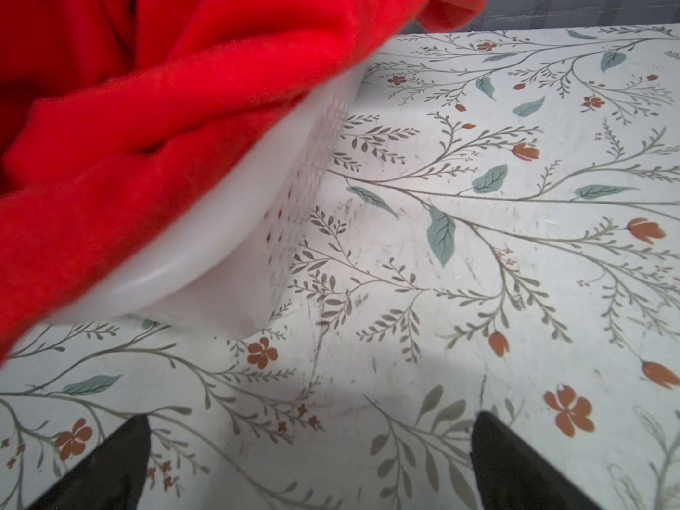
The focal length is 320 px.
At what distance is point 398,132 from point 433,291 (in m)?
0.130

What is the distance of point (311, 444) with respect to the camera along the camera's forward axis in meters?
0.133

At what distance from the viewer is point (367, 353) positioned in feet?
0.503

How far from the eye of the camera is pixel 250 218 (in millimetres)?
62

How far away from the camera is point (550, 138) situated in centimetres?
22.9

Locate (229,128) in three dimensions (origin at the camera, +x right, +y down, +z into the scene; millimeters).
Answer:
(-21, -22, 58)

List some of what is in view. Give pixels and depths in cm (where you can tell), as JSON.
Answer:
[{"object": "white basket", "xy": [247, 238]}, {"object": "bench", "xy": [497, 284], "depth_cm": 16.9}]

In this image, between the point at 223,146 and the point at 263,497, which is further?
the point at 263,497

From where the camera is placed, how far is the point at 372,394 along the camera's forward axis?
14.3 cm

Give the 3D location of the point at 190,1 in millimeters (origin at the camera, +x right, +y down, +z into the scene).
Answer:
(-29, -46, 59)

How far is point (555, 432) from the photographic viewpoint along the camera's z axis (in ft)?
0.433

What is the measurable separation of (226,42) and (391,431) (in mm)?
135

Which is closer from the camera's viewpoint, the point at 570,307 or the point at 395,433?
the point at 395,433

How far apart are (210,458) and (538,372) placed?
0.462ft

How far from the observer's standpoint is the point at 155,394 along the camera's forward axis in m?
0.147

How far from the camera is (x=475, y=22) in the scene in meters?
0.344

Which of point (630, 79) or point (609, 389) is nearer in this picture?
point (609, 389)

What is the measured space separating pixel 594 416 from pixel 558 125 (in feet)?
0.594
